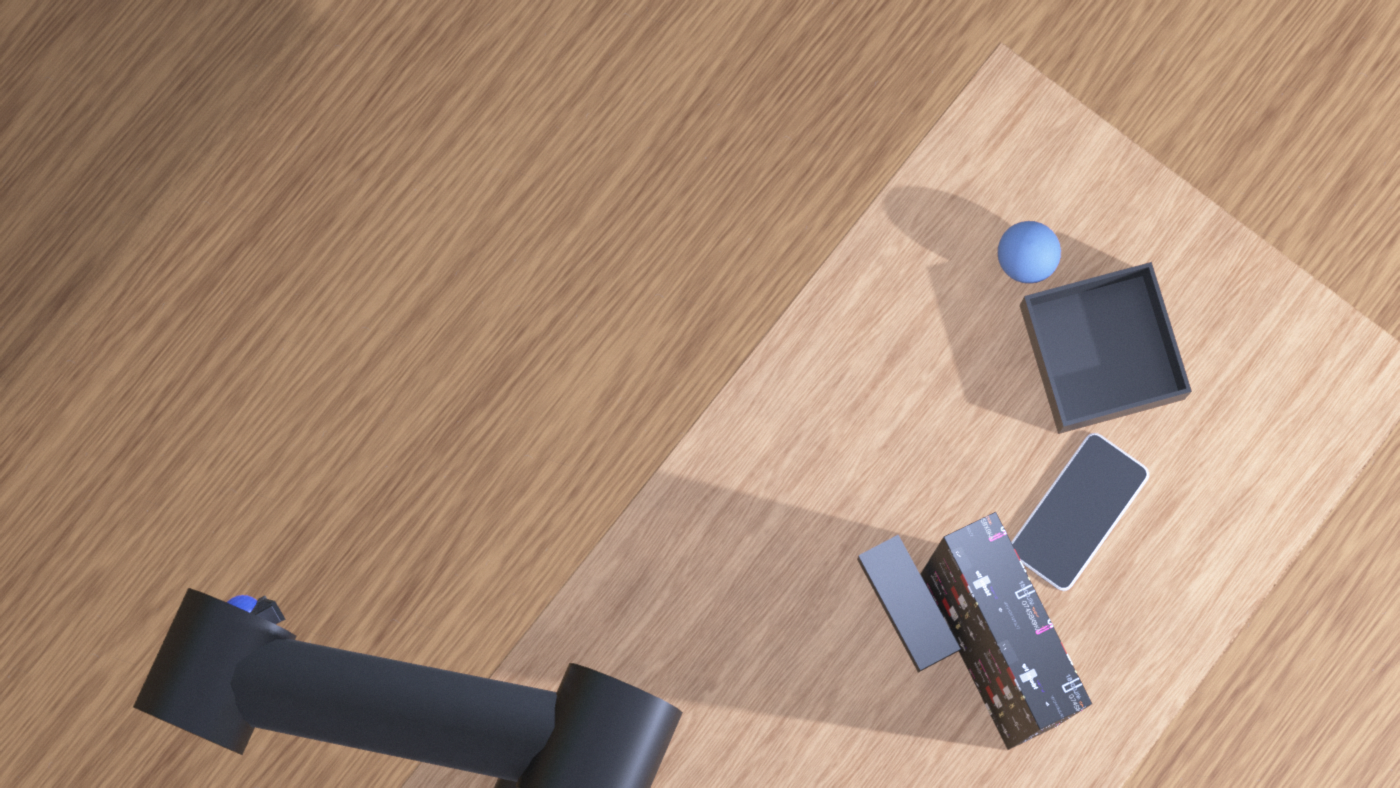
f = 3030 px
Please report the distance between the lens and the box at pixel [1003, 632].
Approximately 2.88 m.
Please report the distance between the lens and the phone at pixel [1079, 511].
Approximately 3.18 m.
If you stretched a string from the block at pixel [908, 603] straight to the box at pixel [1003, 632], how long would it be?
Approximately 0.27 m.
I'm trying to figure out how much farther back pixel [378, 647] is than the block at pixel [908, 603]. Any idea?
Approximately 0.95 m.
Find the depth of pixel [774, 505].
Approximately 3.19 m.
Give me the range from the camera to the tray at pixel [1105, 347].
Approximately 3.22 m.
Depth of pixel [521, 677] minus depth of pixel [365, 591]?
Approximately -0.95 m.
